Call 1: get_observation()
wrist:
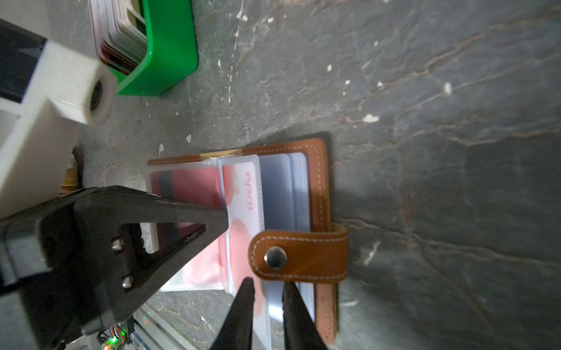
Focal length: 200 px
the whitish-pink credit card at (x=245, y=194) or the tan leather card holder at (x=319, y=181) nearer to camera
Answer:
the tan leather card holder
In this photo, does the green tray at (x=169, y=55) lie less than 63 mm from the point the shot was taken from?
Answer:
no
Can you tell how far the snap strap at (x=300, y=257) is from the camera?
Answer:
84 mm
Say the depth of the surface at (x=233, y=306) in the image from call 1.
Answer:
74 mm
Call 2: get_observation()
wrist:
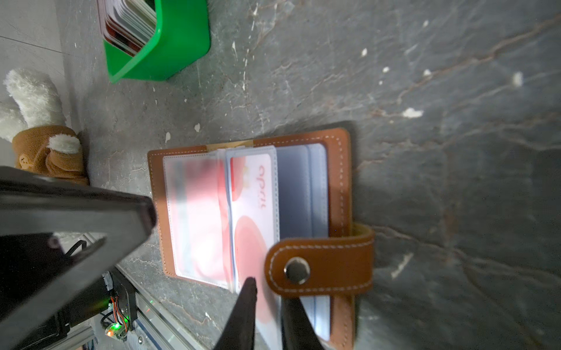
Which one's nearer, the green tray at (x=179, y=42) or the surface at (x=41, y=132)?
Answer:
the green tray at (x=179, y=42)
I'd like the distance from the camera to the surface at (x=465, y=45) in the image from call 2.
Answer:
66 mm
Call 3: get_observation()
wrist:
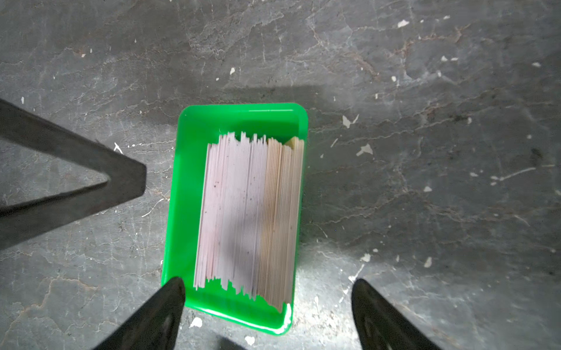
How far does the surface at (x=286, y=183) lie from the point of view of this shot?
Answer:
110 mm
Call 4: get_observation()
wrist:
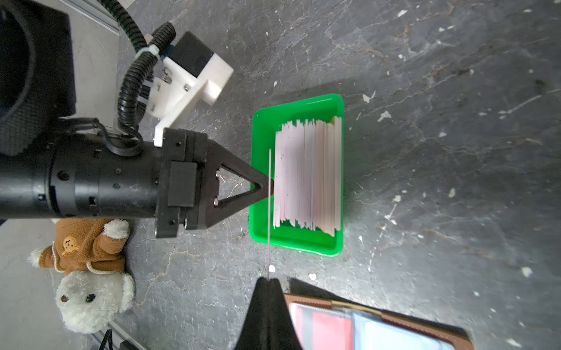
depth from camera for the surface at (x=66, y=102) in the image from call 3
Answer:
253 mm
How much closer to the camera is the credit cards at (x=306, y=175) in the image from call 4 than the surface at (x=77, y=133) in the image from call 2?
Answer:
272 mm
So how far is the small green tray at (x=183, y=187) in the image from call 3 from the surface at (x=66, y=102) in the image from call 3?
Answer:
243 mm
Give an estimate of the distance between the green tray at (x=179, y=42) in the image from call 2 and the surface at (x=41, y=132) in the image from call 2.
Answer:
469 mm
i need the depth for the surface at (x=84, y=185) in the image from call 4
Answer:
120 mm
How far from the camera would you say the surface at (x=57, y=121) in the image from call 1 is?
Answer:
100 mm
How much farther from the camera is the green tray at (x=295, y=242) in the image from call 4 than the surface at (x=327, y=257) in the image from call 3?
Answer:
36 mm
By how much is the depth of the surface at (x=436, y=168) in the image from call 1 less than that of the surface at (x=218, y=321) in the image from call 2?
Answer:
96 mm
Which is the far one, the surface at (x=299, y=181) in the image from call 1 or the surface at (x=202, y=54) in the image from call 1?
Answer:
the surface at (x=202, y=54) in the image from call 1
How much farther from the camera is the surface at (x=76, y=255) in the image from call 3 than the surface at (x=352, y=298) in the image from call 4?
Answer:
38 mm
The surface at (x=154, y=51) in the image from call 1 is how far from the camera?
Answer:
120 mm
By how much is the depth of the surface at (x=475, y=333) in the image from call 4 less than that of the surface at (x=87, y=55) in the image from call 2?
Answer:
186 mm
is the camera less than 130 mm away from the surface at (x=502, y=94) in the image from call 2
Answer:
yes
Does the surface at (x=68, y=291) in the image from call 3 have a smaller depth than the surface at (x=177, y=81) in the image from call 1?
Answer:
no
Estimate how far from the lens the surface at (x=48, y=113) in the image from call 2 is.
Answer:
391 mm
